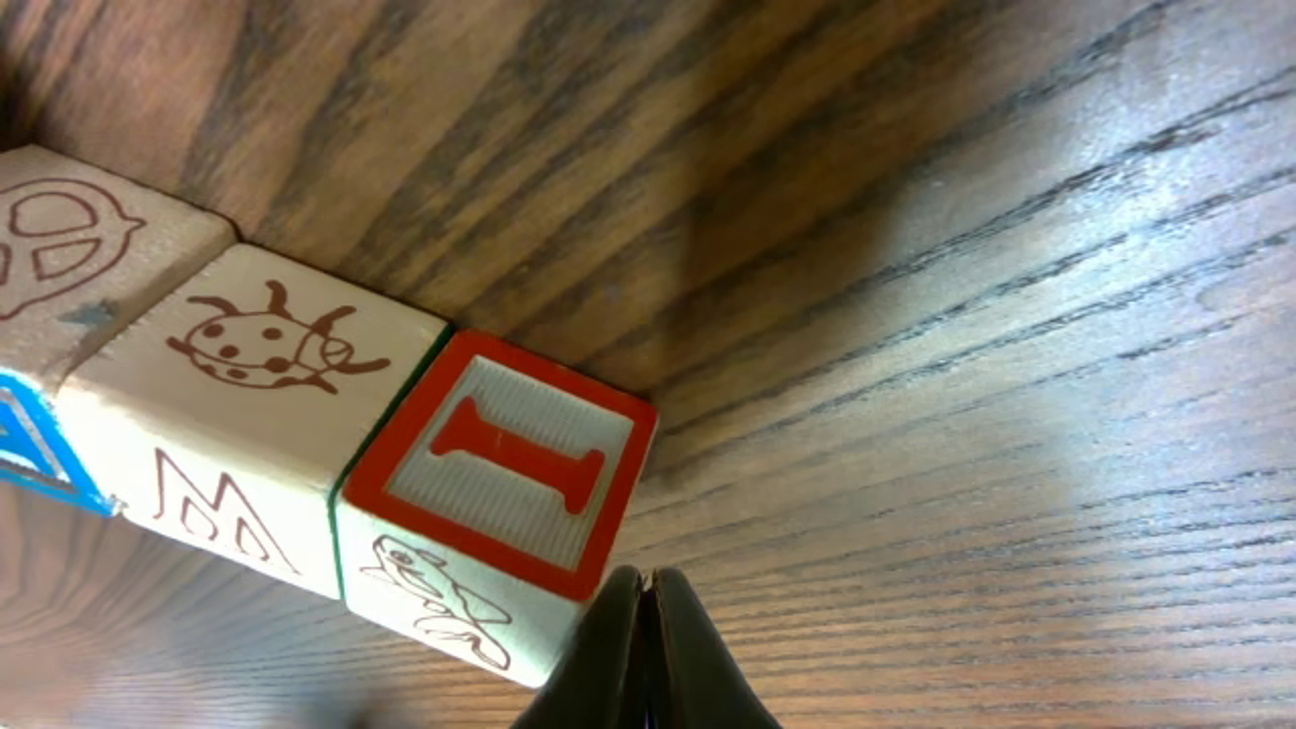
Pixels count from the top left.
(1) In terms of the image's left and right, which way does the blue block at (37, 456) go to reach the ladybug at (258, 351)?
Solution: right
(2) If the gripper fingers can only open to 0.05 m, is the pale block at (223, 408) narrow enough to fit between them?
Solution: Yes
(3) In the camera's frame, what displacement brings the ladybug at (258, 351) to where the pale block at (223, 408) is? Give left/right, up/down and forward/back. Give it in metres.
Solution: left: 0.001; down: 0.006; back: 0.005
